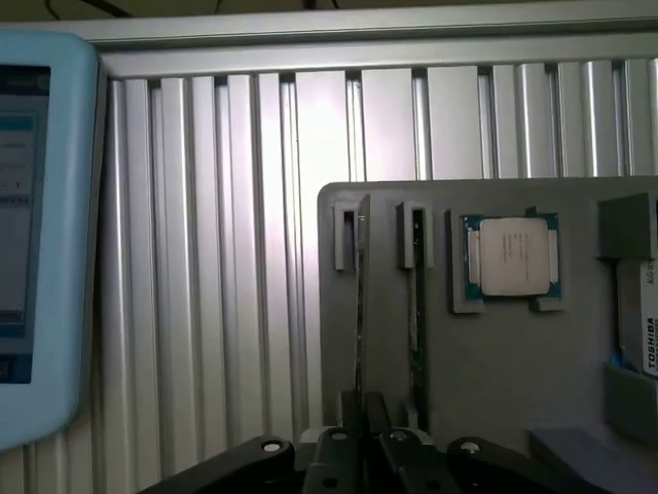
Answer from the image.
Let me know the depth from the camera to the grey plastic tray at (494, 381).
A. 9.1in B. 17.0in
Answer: A. 9.1in
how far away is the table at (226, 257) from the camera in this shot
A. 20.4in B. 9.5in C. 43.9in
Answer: B. 9.5in
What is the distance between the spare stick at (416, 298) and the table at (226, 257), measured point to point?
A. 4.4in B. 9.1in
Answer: A. 4.4in
